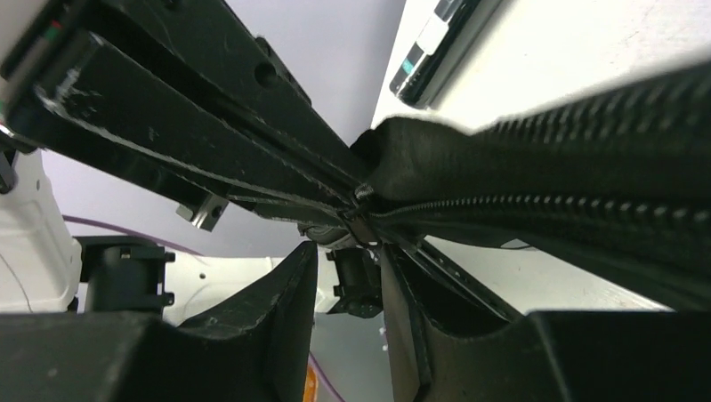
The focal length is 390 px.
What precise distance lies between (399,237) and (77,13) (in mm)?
113

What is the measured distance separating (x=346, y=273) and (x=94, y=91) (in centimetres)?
40.4

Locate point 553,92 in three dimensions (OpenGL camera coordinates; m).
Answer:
(0.212, 0.116, -0.410)

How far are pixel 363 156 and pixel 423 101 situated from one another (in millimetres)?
446

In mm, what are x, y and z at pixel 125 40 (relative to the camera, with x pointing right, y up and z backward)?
(-62, 43, -103)

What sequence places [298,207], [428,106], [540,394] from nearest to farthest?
[540,394]
[298,207]
[428,106]

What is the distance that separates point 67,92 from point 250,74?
1.86 inches

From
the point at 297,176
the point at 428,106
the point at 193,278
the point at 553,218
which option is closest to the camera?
the point at 553,218

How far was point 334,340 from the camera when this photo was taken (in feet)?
2.443

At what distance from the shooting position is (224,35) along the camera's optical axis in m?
0.111

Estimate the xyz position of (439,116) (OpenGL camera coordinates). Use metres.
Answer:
(0.122, 0.124, -0.564)

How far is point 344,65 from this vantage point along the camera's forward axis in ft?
2.275

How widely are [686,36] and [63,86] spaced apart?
0.421m

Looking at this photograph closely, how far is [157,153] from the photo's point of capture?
0.109 metres

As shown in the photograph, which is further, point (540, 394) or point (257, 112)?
point (257, 112)

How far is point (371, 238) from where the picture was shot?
0.481 ft

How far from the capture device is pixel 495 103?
1.567ft

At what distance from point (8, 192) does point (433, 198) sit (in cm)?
24.8

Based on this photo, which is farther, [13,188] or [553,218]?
[13,188]

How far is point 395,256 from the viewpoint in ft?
0.402

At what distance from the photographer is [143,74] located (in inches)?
3.96

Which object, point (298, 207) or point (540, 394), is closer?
point (540, 394)

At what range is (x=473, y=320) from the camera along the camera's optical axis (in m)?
0.073
